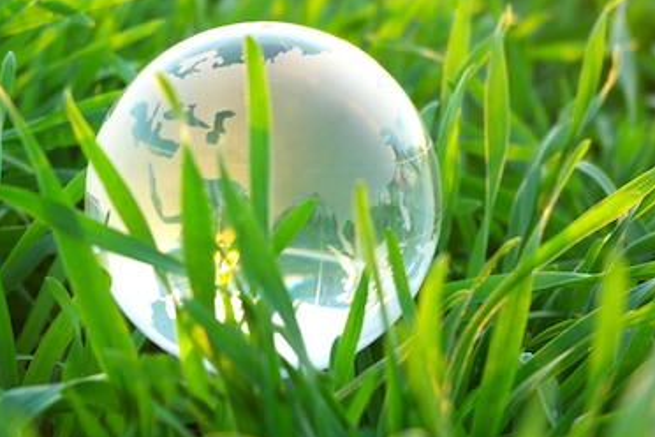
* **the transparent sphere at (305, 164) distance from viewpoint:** 42.2 cm
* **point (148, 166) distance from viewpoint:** 42.4 cm
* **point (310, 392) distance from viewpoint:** 39.8 cm
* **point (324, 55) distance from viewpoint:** 43.9 cm
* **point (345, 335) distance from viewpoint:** 43.0 cm
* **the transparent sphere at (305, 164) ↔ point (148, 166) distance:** 3.5 cm
